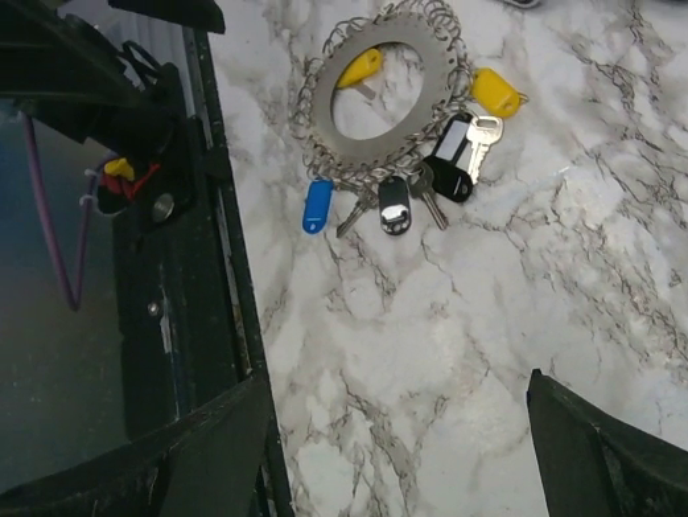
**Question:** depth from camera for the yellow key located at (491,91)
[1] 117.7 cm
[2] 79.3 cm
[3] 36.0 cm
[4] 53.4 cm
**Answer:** [3] 36.0 cm

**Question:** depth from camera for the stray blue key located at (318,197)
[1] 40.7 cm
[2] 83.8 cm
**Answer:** [1] 40.7 cm

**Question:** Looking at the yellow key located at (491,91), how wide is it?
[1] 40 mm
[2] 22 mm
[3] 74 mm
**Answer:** [2] 22 mm

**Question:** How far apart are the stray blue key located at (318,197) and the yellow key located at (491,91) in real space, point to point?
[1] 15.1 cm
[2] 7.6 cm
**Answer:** [1] 15.1 cm

